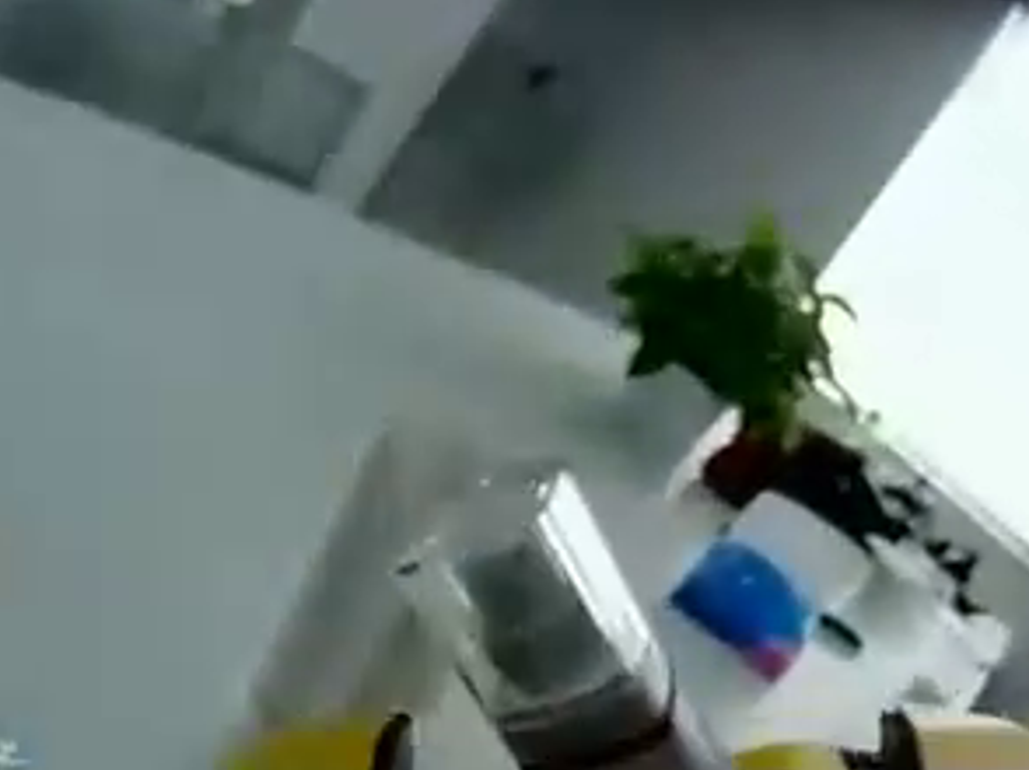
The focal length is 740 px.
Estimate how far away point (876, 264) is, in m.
2.351
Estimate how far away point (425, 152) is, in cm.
340.4
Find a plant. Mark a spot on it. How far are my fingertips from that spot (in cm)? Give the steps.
Where the fingertips would meet: at (607, 689), depth ~ 12.4 cm
Plant: at (733, 313), depth ~ 100.7 cm
Ahead = object depth - fingertip depth = 100.7 - 12.4 = 88.3 cm
Right of the fingertips ~ 15.5 cm
Down from the fingertips ~ -17.4 cm
Total distance = sqrt(ahead**2 + right**2 + down**2) = sqrt(88.3**2 + 15.5**2 + (-17.4)**2) = 91.3 cm
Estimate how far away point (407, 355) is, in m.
0.802
